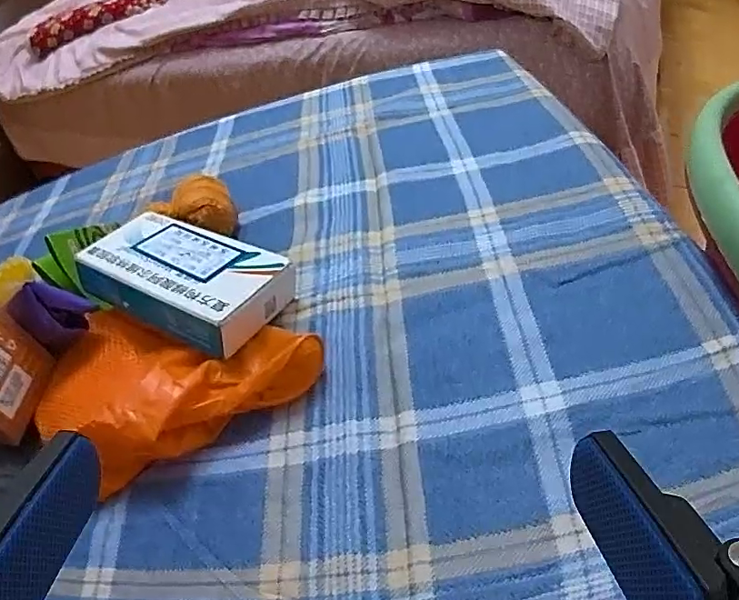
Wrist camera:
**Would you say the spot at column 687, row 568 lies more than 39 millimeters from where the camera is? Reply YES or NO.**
YES

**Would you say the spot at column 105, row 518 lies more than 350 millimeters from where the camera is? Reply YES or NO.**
NO

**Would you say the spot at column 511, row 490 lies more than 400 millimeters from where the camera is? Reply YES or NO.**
NO

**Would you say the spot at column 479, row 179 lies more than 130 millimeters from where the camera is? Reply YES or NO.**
YES

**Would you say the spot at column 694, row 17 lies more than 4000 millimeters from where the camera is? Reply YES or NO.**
NO

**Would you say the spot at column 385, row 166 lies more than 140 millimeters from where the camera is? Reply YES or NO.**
YES

